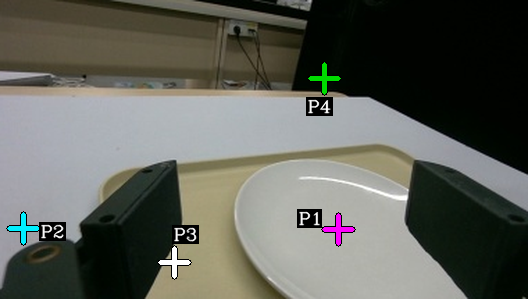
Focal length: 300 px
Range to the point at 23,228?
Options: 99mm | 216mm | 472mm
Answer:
216mm
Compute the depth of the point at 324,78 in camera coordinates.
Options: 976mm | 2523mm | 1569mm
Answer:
1569mm
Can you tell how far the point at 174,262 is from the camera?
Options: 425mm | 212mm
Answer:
212mm
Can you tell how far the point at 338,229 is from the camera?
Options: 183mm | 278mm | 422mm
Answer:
278mm
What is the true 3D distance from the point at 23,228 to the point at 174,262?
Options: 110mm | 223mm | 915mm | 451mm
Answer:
110mm
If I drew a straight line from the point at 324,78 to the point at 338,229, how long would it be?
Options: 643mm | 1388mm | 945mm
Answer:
1388mm
